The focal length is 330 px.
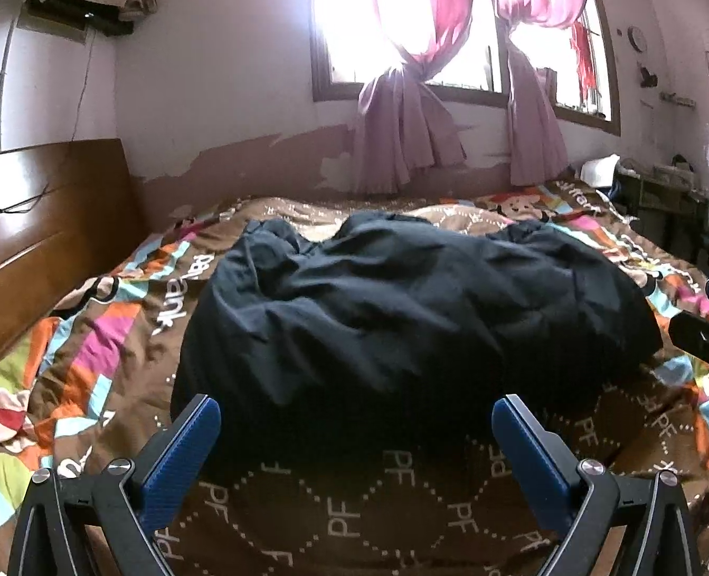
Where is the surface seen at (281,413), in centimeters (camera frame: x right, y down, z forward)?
(-5.0, 8.5, 20.7)

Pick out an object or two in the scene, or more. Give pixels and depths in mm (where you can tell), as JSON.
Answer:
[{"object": "wooden headboard", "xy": [19, 243]}, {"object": "large dark navy puffy garment", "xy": [404, 312], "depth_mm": 252}, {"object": "brown quilt", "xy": [351, 528], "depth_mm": 200}]

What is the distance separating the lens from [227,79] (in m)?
1.063

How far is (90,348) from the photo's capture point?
1.361ft

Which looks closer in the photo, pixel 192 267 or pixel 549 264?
pixel 549 264

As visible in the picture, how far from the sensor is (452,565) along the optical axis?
0.569 feet

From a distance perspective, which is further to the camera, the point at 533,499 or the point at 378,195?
the point at 378,195

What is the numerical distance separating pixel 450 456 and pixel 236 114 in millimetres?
1363

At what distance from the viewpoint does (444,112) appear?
1193mm

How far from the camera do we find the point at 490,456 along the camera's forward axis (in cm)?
25.5

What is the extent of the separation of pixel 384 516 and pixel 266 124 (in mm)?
1343

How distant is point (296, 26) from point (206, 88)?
45.6cm

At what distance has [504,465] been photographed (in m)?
0.247

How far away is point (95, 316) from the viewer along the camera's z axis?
48.2 centimetres

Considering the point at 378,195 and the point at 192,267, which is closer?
the point at 192,267

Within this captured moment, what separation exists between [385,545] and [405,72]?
1447 millimetres

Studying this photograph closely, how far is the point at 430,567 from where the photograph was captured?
0.569 feet

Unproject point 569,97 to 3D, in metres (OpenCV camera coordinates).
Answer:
(1.212, -1.093, 1.298)
